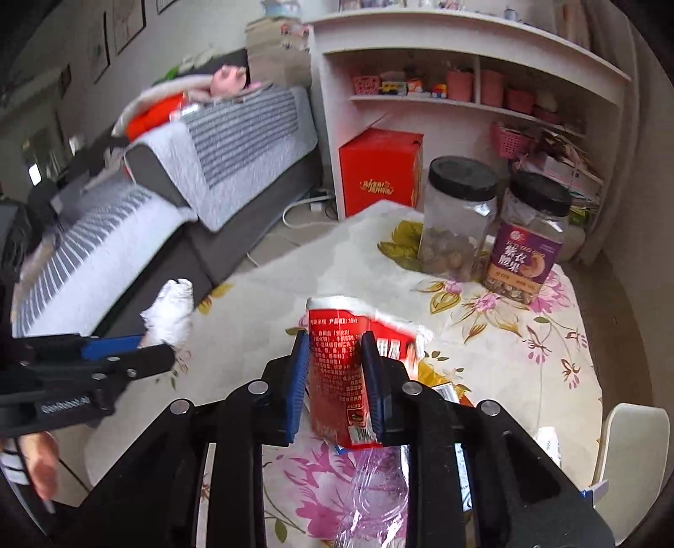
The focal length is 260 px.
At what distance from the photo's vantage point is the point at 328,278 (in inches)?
16.46

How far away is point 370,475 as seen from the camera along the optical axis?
0.195 m

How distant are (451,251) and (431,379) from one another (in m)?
0.178

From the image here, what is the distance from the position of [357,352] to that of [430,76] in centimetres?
111.7

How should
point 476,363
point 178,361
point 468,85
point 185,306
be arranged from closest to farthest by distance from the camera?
1. point 185,306
2. point 476,363
3. point 178,361
4. point 468,85

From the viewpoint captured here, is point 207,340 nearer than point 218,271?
Yes

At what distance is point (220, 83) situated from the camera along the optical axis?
1.882 ft

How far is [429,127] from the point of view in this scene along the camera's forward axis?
0.966m

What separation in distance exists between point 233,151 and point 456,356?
2.445 ft

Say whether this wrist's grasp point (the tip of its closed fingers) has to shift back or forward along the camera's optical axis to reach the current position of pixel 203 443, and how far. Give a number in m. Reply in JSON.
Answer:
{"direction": "back", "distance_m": 0.069}

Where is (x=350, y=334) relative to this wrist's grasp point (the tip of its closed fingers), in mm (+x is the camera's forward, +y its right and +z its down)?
(-11, 5, -9)

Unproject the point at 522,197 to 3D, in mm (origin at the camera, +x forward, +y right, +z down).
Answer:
(243, 223, -94)

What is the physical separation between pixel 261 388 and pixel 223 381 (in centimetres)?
25.8

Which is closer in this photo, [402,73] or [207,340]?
[207,340]

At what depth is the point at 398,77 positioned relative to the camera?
2.478 ft

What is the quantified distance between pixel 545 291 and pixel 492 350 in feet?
0.537

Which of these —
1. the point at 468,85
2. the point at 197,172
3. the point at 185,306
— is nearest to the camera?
the point at 185,306

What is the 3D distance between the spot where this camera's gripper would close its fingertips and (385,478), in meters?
0.178

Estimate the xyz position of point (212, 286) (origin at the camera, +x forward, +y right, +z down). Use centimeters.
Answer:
(74.9, -39.5, 3.8)

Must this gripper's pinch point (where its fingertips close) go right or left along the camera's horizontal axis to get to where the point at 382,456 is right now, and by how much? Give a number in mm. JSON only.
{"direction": "right", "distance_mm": 43}

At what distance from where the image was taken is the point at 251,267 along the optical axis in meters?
0.845

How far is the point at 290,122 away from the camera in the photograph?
85.5 centimetres

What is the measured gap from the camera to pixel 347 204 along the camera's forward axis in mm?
974

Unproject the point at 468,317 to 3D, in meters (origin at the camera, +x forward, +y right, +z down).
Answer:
(0.313, 0.175, 0.057)

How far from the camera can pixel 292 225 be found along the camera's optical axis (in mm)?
1011

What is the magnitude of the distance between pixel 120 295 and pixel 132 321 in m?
0.111

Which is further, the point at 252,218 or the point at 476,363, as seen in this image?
the point at 252,218
